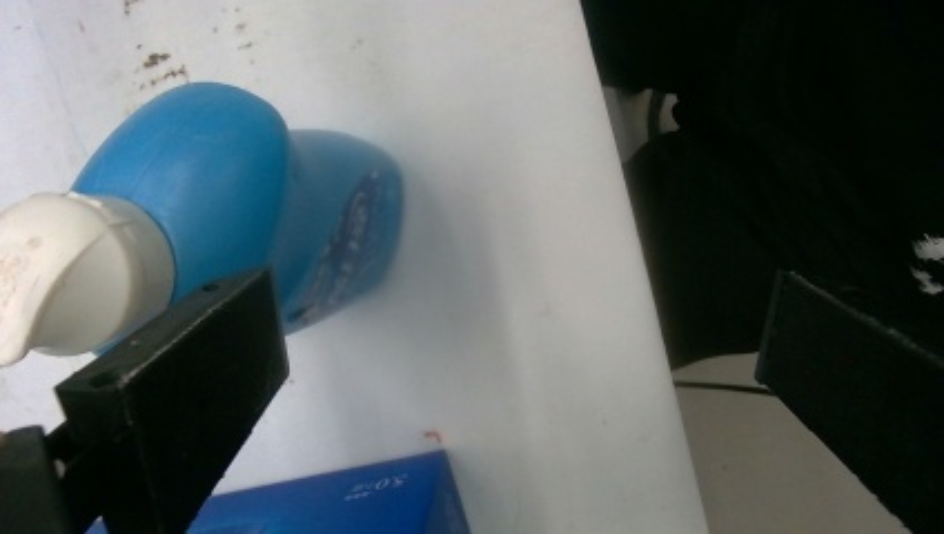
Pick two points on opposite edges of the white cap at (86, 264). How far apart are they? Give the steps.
Physical size ≈ 3.1 cm
Edge pixels: (86, 196), (86, 350)
Size in the image = 350 − 196 = 154 px
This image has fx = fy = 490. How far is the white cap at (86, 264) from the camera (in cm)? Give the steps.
Distance = focal length × physical size ÷ size in the image = 490 × 3.1 ÷ 154 = 9.9 cm
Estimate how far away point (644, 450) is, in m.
0.281
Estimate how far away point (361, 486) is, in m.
0.269
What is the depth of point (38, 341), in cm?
8.9
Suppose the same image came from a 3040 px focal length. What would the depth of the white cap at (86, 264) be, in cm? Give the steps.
Distance = focal length × physical size ÷ size in the image = 3040 × 3.1 ÷ 154 = 61.2 cm
